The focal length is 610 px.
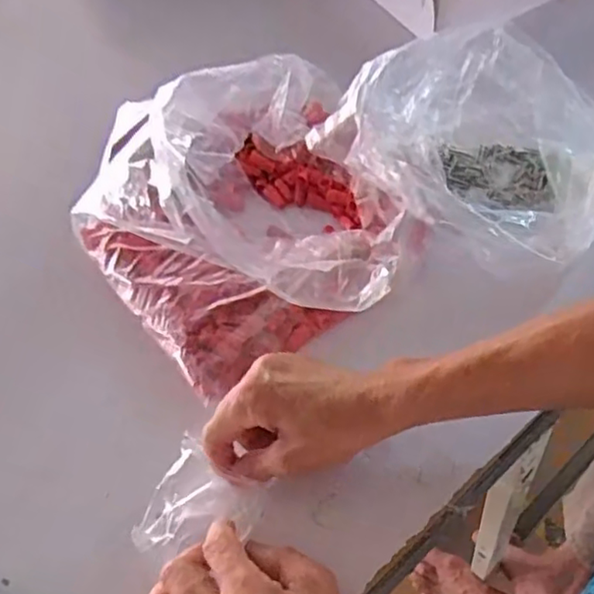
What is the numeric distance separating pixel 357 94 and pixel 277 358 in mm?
244

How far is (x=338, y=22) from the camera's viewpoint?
0.927 m

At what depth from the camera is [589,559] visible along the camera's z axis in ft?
2.371

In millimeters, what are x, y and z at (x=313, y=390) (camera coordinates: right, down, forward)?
(12, 61, 392)

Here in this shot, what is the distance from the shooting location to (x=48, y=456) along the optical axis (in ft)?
1.650

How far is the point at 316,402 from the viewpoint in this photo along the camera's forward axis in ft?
1.258

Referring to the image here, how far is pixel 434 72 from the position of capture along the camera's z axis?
0.597 m

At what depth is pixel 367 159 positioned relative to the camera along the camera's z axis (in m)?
0.515

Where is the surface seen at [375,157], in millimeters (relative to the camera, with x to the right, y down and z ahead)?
(67, -102, 508)

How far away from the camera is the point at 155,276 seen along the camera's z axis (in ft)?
1.788

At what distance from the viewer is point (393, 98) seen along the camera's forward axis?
1.830 feet

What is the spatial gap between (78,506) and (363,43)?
0.710 m

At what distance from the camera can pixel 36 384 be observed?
55.5 cm

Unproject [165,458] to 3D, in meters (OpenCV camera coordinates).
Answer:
(-0.094, 0.124, 0.483)

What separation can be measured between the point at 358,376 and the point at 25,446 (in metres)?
0.266
